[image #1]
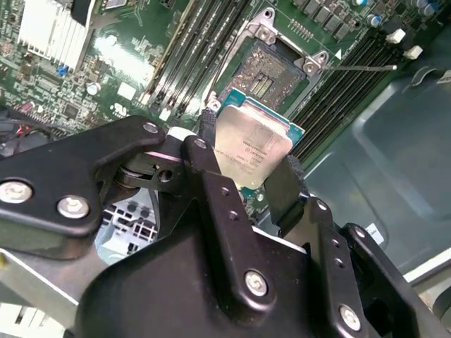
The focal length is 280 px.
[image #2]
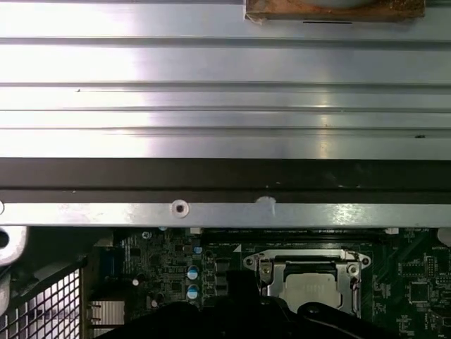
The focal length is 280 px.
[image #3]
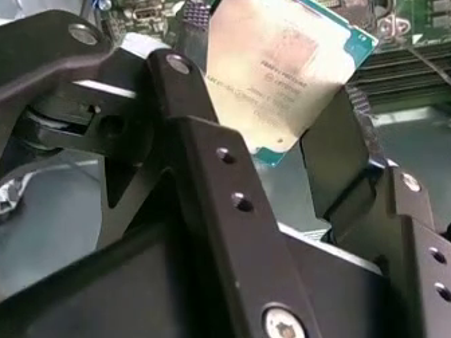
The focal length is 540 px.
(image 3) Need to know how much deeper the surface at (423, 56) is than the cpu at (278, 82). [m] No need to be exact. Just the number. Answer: 0.19
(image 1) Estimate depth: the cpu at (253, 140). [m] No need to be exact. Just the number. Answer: 0.15
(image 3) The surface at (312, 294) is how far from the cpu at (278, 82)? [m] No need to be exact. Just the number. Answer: 0.08
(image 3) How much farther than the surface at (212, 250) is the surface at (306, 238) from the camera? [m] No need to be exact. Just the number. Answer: 0.02
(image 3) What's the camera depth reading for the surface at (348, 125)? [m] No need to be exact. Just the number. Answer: 0.14
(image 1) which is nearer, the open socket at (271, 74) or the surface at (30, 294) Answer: surface at (30, 294)
